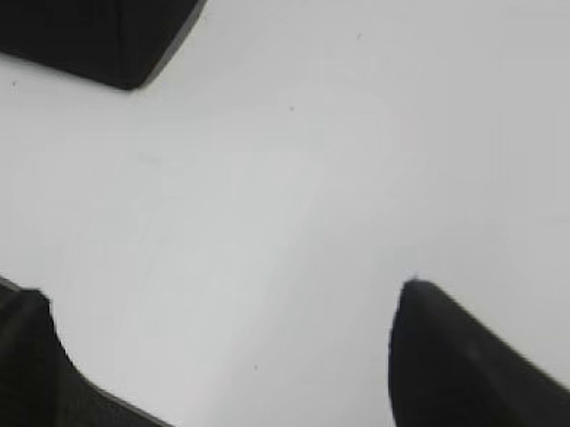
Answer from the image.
### Report the depth value at the spot at (127,0).
33 centimeters

### The spot at (64,57) — depth?
36 centimeters

### Give me the depth of the spot at (377,340).
33 centimeters

### Give me the range from the camera to the spot at (468,376).
9 centimeters

### How far away does the spot at (71,99) sit from the point where this was shot?
37 centimeters

### How far is the spot at (208,112) from where the picture was taken?
38 centimeters

